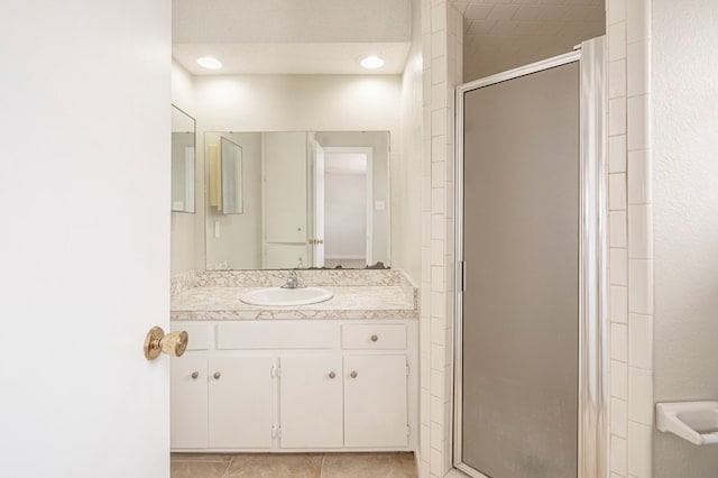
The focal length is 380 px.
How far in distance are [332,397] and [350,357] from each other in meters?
0.23

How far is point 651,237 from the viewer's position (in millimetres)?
1105

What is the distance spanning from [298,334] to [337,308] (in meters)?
0.23

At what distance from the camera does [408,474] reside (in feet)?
6.23

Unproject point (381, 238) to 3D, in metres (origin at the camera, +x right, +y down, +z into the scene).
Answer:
(0.16, 0.00, 2.61)

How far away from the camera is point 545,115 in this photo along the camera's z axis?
4.61 feet

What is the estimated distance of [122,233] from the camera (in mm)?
652

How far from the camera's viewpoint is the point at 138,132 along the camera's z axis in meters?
0.70

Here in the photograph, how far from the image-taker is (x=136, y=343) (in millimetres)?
691

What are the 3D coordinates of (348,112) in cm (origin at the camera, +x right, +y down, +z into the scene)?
(-7, -86, 259)

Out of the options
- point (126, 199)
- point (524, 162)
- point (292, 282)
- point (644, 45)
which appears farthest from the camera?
point (292, 282)

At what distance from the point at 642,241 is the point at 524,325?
529 millimetres

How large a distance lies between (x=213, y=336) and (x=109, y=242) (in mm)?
1423

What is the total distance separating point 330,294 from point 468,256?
2.89 ft

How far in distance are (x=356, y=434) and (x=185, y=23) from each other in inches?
95.2

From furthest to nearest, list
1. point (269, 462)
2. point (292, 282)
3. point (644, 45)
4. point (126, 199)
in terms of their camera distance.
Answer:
point (292, 282)
point (269, 462)
point (644, 45)
point (126, 199)

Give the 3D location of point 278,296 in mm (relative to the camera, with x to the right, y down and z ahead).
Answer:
(-496, 357, 2359)

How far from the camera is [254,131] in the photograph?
2.60 metres

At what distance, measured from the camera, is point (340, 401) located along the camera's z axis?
1929 millimetres

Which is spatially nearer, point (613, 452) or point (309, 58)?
point (613, 452)

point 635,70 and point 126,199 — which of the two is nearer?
point 126,199

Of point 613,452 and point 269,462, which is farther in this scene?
point 269,462

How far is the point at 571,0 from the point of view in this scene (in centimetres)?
162
